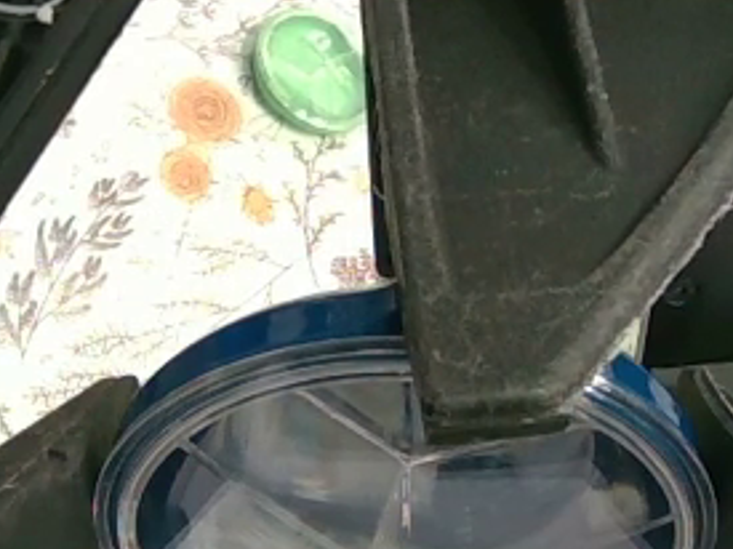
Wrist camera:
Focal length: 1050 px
### So how far away from us is the spot at [526, 70] in this picture?
118 mm.

### Report the depth value at the spot at [686, 451].
114 mm.

### Judging from the image, how far is the spot at [11, 358] from the spot at [433, 262]?
374 mm.

